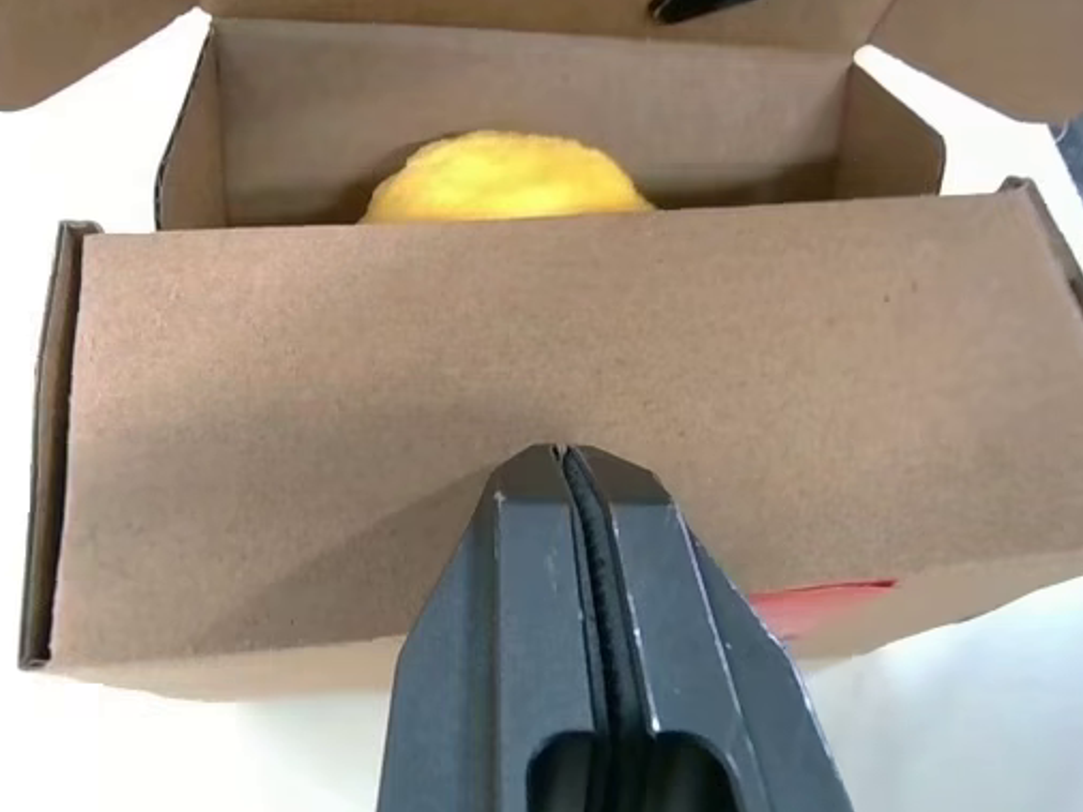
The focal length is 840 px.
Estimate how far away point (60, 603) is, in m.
0.088
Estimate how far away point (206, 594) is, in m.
0.092
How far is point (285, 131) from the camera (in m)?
0.173
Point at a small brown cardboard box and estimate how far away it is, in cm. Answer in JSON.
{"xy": [867, 371], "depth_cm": 11.5}
